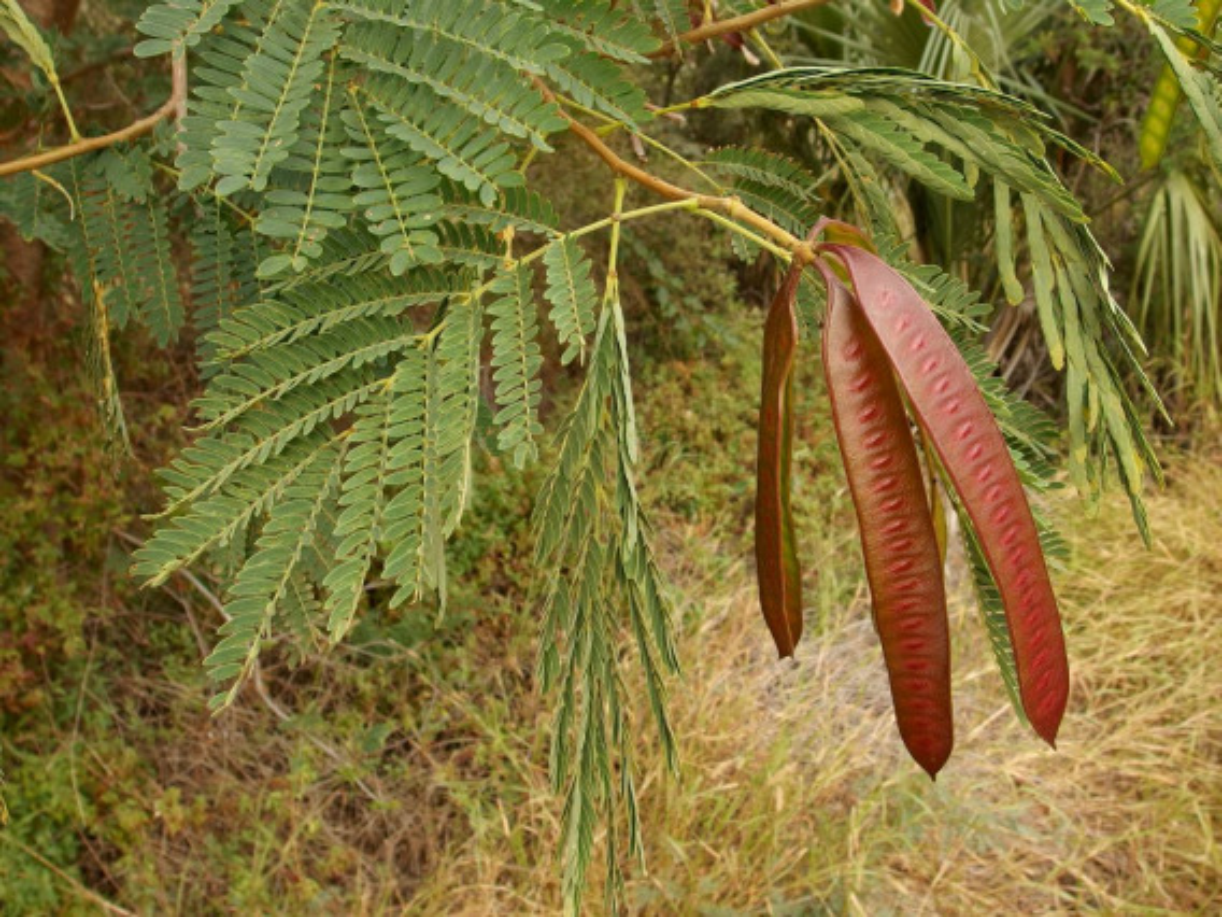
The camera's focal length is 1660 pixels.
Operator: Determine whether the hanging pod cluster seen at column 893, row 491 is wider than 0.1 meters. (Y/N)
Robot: N.
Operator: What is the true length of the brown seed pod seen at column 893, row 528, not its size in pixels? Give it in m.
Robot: Roughly 0.135 meters.
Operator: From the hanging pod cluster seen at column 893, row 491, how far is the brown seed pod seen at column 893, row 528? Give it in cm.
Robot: Roughly 1.0 centimeters.
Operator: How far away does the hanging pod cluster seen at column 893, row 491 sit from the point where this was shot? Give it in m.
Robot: Roughly 0.435 meters.
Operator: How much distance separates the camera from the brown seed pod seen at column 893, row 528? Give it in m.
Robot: Roughly 0.437 meters.
